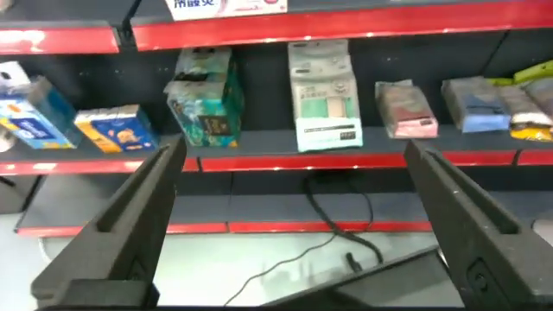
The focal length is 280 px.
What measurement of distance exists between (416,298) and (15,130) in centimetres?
131.9

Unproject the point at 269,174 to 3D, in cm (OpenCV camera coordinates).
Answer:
(-2.5, 5.8, 121.4)

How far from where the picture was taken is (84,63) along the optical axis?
2.695ft

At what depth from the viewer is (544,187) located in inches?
43.32

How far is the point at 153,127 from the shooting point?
869 mm

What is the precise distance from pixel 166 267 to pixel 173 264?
0.03m

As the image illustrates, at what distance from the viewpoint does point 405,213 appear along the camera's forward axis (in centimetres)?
110.1

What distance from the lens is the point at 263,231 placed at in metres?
1.18

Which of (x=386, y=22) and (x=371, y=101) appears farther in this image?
(x=371, y=101)

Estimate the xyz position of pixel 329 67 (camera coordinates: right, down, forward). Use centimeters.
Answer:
(15.7, -26.6, 80.4)

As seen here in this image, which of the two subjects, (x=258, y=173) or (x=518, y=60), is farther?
(x=258, y=173)

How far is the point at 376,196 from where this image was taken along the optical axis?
1.14m

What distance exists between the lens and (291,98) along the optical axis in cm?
92.3

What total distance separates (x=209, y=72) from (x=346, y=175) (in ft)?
2.36

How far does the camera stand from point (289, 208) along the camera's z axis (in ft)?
3.73

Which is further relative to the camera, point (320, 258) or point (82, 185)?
point (82, 185)

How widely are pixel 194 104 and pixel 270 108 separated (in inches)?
11.43

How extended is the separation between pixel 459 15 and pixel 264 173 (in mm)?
899

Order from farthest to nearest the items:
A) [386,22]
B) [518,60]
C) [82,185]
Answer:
[82,185] > [518,60] > [386,22]

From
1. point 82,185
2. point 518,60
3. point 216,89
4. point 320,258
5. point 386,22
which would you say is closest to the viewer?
point 386,22

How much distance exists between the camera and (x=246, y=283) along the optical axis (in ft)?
3.70

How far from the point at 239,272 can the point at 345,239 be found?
457 millimetres

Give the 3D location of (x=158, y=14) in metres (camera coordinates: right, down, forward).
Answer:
(-0.197, -0.248, 0.473)
